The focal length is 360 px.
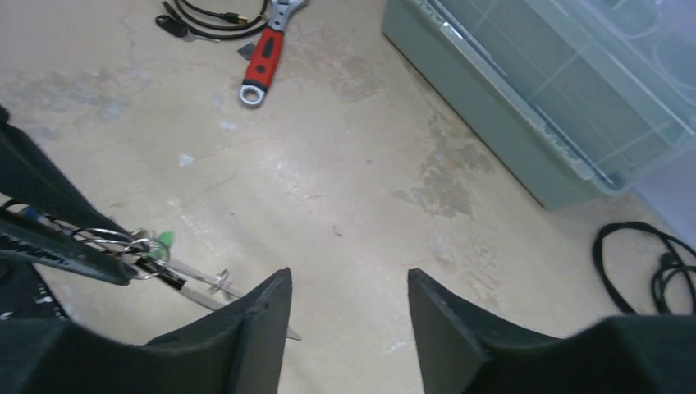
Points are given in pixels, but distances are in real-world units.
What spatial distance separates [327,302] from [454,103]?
13.91 inches

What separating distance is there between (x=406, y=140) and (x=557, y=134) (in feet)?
0.63

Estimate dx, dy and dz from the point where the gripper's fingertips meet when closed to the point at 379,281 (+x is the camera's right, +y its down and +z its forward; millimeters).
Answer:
(32, 70, 284)

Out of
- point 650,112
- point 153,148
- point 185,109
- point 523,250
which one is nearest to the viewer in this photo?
point 650,112

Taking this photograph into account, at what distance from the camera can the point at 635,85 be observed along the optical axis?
0.36 meters

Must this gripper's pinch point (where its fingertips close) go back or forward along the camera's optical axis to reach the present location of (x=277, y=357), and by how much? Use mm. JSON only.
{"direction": "back", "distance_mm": 32}

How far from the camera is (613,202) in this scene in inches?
22.40

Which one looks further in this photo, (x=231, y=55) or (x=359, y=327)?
(x=231, y=55)

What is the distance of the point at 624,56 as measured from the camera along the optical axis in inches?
14.25

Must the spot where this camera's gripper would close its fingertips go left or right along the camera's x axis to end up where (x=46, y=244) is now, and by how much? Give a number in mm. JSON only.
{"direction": "left", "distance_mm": 103}

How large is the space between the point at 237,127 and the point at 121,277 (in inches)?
13.86

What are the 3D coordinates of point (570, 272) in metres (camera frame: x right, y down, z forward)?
(0.306, 0.099, 0.501)

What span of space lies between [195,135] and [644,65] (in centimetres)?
50.7

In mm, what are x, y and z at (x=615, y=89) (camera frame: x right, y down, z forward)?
(273, -118, 369)

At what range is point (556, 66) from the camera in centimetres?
39.9

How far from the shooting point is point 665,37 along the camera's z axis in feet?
1.27

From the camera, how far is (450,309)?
92 millimetres

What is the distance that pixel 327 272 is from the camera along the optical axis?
1.380 ft

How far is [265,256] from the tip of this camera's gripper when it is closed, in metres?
0.28

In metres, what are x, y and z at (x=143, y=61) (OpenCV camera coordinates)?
(-0.279, -0.186, 0.466)

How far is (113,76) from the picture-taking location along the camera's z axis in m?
0.45

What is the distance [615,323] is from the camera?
0.113 feet

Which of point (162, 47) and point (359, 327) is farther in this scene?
point (162, 47)

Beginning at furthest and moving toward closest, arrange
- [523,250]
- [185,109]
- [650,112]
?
[523,250]
[185,109]
[650,112]

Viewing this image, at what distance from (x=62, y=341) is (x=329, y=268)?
39.5 cm

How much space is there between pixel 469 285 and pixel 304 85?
0.36m

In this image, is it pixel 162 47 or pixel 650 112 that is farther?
pixel 162 47
